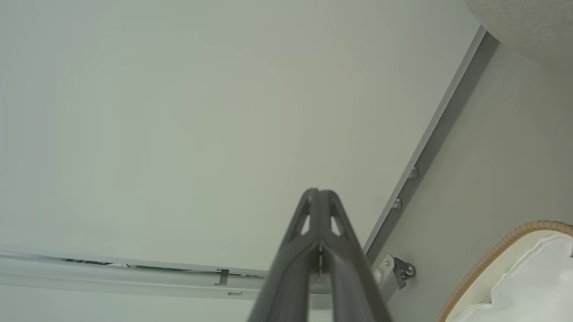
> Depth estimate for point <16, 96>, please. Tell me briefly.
Point <16, 96> sits 57.2 cm from the camera.
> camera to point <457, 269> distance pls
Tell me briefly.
The depth at point <457, 269> is 59.4 cm.
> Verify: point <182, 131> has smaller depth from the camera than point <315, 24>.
No.
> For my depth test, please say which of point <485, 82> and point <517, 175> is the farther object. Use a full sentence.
Of point <485, 82> and point <517, 175>, the one with the larger depth is point <485, 82>.
